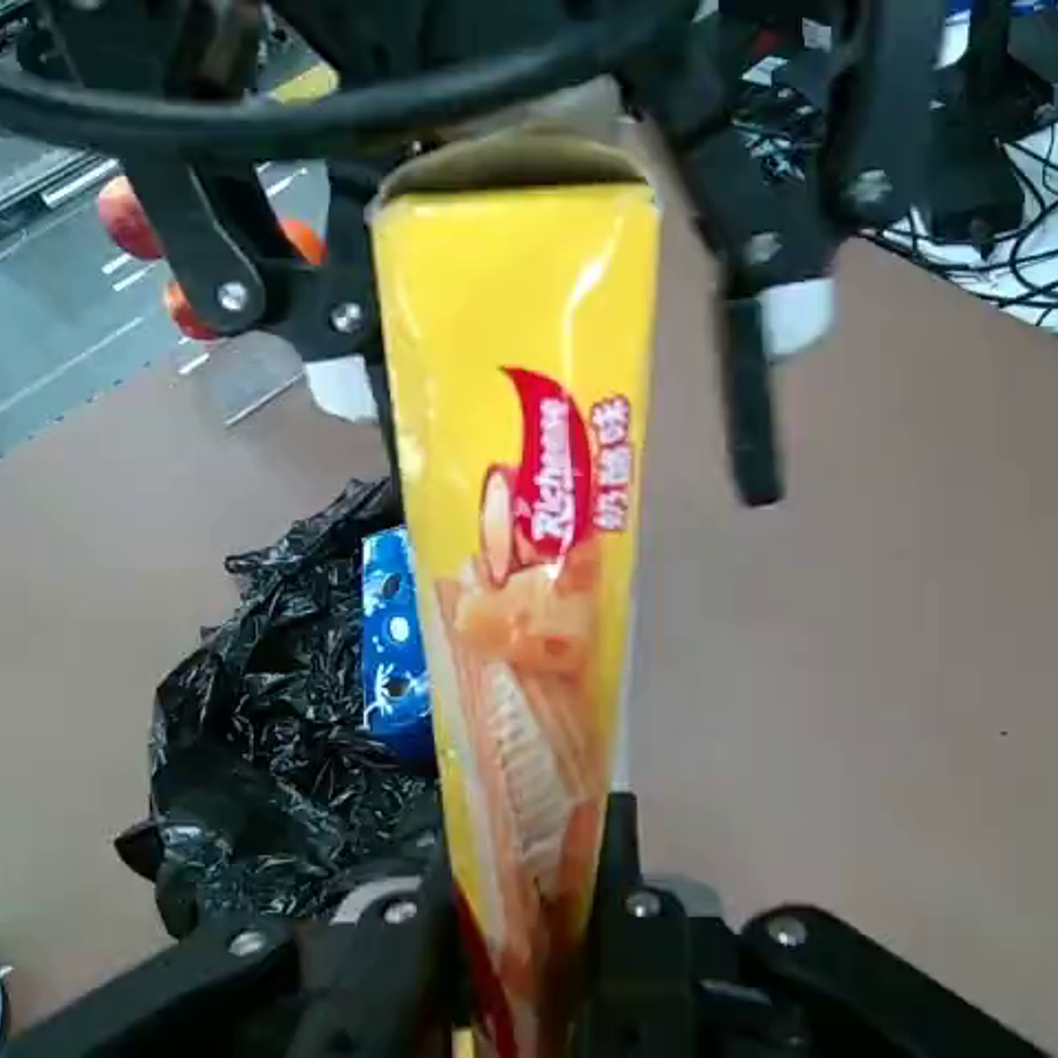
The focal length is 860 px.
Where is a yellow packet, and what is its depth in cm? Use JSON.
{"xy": [516, 241], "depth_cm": 9.1}
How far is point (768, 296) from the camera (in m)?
0.161
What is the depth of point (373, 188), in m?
0.164
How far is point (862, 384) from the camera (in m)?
0.725
